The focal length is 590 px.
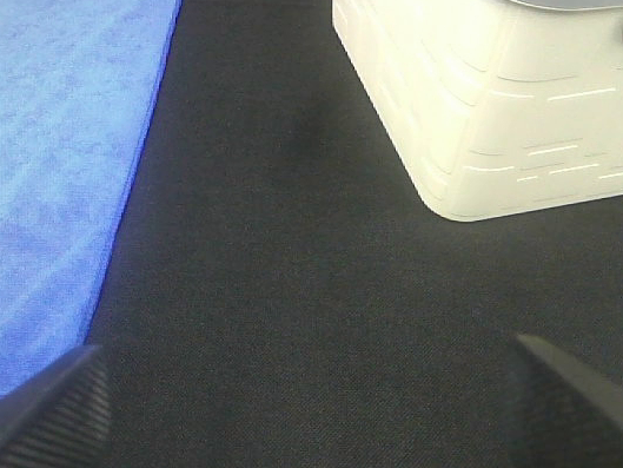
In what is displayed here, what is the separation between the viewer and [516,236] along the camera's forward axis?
0.454 meters

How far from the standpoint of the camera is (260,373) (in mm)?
379

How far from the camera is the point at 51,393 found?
0.311ft

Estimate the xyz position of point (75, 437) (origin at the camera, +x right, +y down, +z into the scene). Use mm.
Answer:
(-41, 35, 103)

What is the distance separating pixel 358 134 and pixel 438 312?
0.184 m

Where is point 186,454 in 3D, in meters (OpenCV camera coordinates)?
(-0.073, 0.129, 0.347)

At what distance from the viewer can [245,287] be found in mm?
418

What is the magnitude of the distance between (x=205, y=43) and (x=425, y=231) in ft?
0.999

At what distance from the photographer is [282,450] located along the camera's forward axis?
35.0 cm

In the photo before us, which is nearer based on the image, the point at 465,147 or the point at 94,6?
the point at 465,147

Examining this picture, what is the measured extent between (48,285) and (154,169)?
127 mm

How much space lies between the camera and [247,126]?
520 mm

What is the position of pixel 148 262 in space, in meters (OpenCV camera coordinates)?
(-0.119, 0.021, 0.428)

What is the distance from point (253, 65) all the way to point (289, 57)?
37mm

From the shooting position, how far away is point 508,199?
1.418 ft

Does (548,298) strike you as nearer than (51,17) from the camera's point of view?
Yes

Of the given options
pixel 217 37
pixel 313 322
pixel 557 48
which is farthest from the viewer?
pixel 217 37

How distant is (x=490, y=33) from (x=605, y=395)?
10.09 inches

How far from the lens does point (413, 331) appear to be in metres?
0.401

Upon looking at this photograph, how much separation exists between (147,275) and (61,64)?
26.6 centimetres

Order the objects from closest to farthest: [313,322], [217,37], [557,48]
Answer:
[557,48]
[313,322]
[217,37]

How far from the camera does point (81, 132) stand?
1.662ft

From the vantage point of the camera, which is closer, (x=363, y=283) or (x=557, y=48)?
(x=557, y=48)
